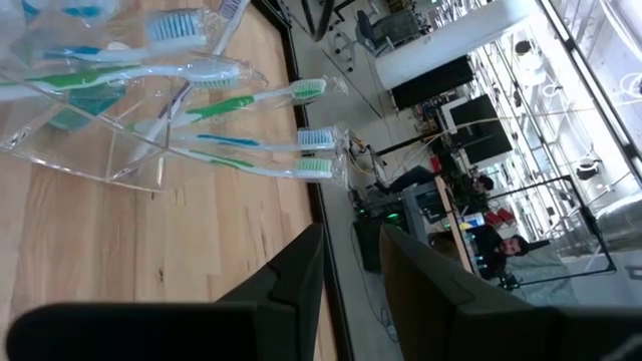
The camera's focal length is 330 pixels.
TCP lateral offset to the toothbrush located at (175, 28)	8 cm to the left
the toothbrush located at (175, 28) along-axis offset from the jaw tips	7 cm
the toothbrush located at (175, 28) vert. offset from the gripper axis, wrist cam	7 cm up
